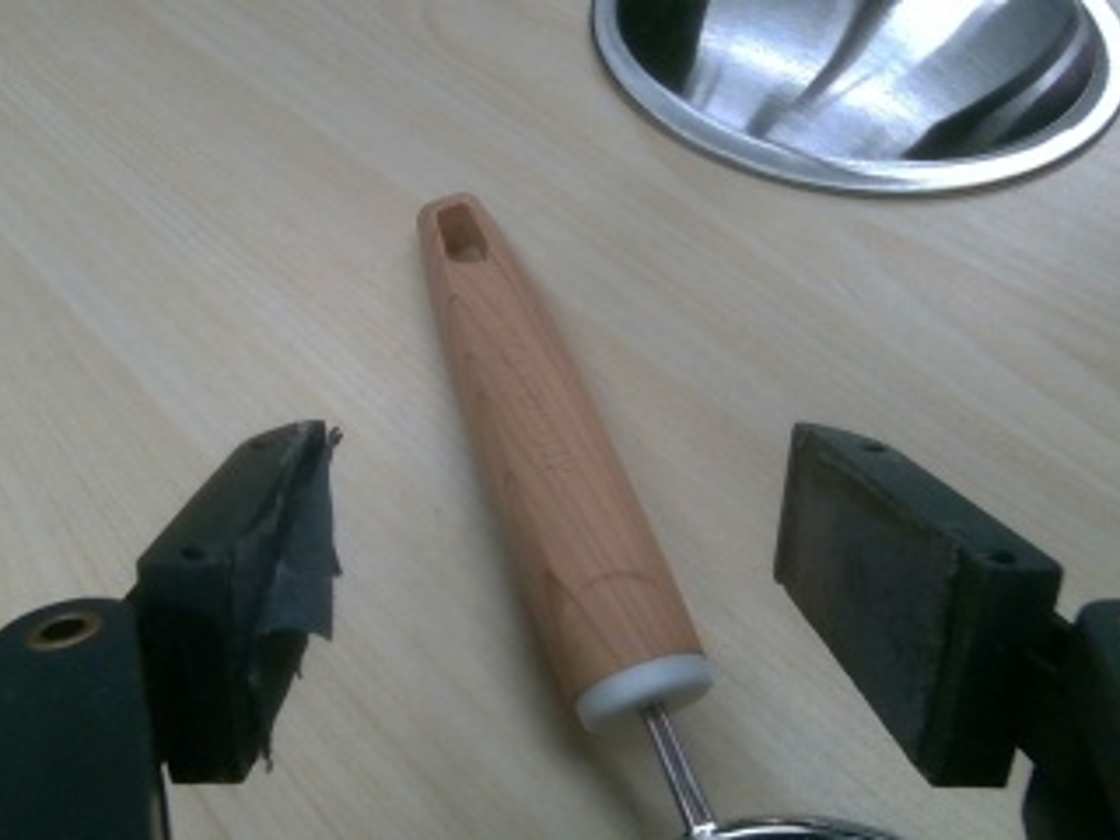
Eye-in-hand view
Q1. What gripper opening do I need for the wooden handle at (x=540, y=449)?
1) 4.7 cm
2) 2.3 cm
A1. 2) 2.3 cm

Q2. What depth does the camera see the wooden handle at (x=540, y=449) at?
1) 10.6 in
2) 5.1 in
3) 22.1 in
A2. 2) 5.1 in

